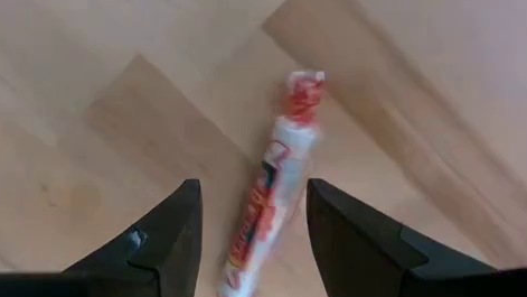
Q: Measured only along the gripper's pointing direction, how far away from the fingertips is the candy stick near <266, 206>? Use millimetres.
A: approximately 5 mm
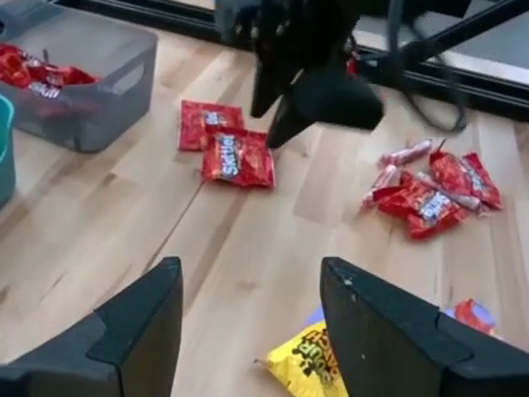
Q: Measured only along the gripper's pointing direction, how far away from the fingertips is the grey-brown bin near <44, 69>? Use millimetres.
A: approximately 400 mm
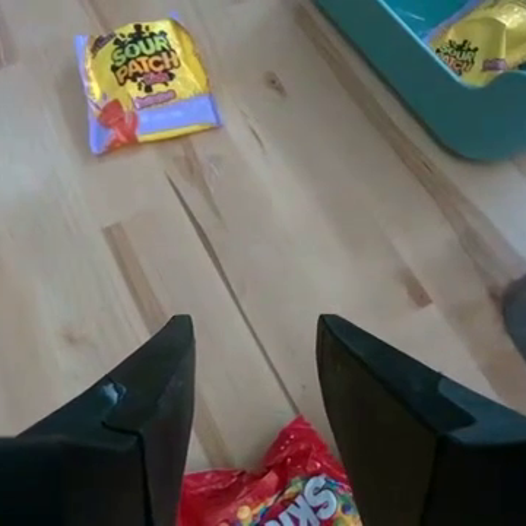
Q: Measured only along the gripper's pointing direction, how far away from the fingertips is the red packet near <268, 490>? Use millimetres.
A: approximately 47 mm
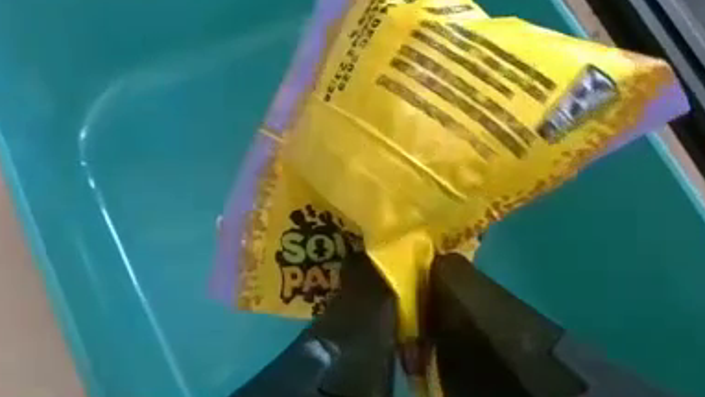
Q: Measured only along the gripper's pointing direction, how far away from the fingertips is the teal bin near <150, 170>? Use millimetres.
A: approximately 93 mm
